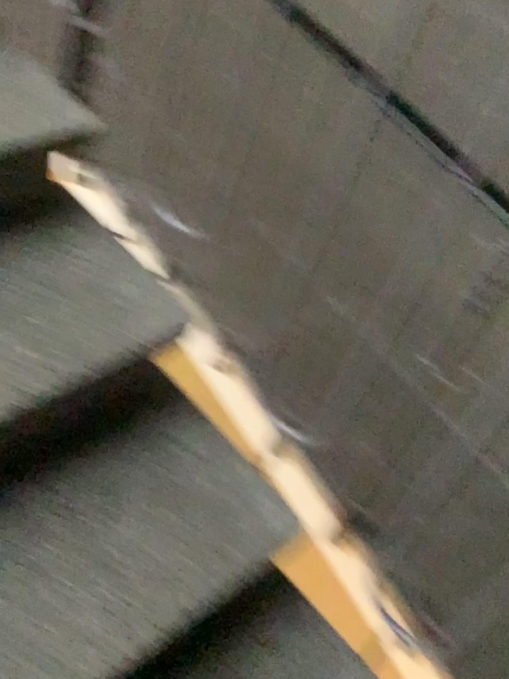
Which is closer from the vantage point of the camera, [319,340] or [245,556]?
[245,556]

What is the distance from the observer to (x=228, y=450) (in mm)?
1375

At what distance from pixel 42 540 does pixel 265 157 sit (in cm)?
199

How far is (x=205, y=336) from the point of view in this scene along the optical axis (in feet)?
7.59

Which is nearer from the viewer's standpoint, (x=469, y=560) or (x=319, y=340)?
(x=469, y=560)

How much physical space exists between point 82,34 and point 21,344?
91.4 inches

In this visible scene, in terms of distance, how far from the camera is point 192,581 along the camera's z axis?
1186 mm

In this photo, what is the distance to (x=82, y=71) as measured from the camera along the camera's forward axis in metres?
3.09

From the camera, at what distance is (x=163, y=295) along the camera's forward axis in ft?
4.34

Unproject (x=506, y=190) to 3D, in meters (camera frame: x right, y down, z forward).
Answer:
(0.93, -0.56, 3.23)

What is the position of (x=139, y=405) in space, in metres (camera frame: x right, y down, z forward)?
(-0.17, 0.10, 1.28)

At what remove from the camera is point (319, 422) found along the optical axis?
2.24 meters

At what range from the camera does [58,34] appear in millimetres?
3064

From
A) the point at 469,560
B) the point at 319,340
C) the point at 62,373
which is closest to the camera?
the point at 62,373

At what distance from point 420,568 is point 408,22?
9.29 feet

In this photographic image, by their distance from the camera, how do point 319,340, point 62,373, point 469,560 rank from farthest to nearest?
point 319,340
point 469,560
point 62,373

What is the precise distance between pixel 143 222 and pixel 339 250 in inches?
23.3

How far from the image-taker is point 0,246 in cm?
125

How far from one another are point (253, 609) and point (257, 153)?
6.18 ft

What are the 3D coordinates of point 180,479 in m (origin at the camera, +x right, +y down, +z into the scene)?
(-0.11, 0.20, 1.27)

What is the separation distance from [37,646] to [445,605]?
117cm

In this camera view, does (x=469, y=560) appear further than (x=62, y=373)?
Yes

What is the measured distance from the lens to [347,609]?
1.35 m
